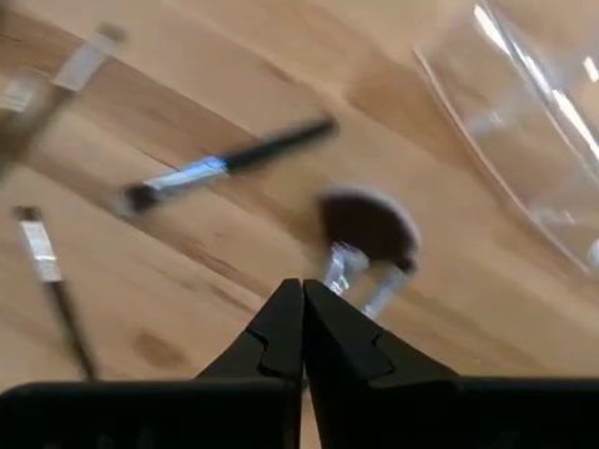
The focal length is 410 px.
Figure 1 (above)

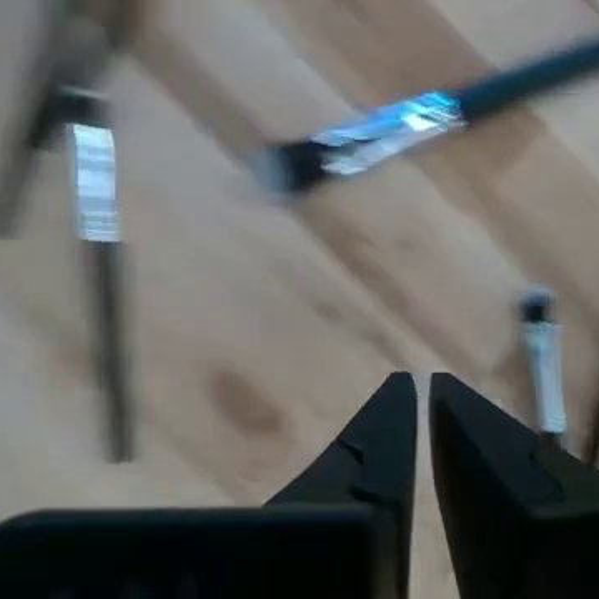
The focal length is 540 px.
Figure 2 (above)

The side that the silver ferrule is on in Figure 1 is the left.
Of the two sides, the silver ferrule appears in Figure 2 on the right.
